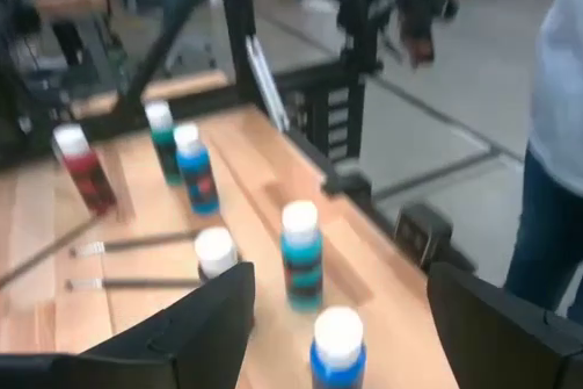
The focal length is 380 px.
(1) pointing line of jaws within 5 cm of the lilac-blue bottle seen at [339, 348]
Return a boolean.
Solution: False
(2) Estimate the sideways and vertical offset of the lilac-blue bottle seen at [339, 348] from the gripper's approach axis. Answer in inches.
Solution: Move 0.1 in to the right and 3.2 in down.
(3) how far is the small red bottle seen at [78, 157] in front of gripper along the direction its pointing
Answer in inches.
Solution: Roughly 11.8 in.
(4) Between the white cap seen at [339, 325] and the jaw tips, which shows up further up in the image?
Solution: In the image, the jaw tips appear further up.
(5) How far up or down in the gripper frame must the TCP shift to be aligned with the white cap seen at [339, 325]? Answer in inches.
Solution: For the arm to point straight at the white cap seen at [339, 325], its up/down shift in gripper coordinates is 3.0 in down.
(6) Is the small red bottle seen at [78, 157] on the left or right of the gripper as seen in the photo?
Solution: Should be left.
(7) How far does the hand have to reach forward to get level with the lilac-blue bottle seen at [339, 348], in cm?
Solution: Roughly 6.8 cm.
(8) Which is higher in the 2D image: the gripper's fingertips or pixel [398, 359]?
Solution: In the 2D image, the gripper's fingertips appear higher than pixel [398, 359].
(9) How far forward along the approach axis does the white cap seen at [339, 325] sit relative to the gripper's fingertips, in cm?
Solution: The white cap seen at [339, 325]: 8.1 cm.
